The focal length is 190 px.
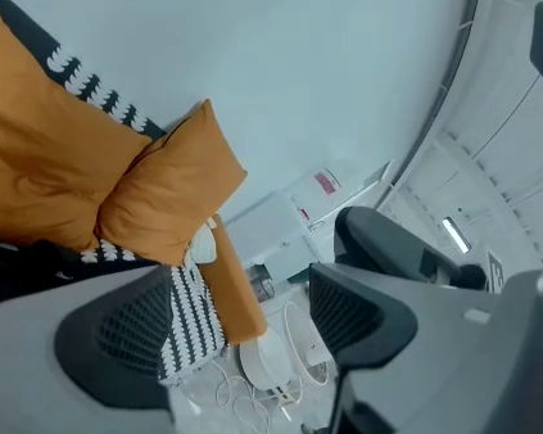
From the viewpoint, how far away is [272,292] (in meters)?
2.07

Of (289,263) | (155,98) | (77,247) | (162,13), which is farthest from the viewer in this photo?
(289,263)

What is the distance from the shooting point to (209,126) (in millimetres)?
574

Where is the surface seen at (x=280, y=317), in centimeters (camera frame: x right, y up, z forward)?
(7.5, -74.1, 140.7)

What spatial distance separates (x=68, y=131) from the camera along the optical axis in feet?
0.86

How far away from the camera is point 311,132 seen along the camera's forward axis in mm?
1056

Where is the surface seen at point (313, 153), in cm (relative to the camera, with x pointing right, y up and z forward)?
(29.8, 42.7, 127.4)

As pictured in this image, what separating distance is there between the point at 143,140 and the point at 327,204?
1.24m

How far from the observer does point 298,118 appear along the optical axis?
896 mm

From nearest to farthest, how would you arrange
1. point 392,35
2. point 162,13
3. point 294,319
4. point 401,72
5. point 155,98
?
point 162,13 → point 155,98 → point 392,35 → point 401,72 → point 294,319

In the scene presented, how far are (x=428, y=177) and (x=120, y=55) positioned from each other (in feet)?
14.17

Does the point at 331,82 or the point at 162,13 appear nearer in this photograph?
the point at 162,13

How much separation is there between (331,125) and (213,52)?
868mm

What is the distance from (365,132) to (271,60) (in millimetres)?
1159

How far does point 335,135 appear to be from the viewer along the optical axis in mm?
1222

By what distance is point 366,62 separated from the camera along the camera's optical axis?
0.77 metres

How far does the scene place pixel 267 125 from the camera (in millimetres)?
829

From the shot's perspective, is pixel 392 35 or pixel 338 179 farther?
pixel 338 179

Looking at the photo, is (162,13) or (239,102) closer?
(162,13)

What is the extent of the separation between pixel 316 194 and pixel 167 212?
103.6 cm

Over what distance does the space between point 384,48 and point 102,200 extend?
56.05 inches

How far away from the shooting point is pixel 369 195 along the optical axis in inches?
182.53

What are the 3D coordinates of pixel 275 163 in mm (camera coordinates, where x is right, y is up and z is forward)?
(27, 320, 1141)
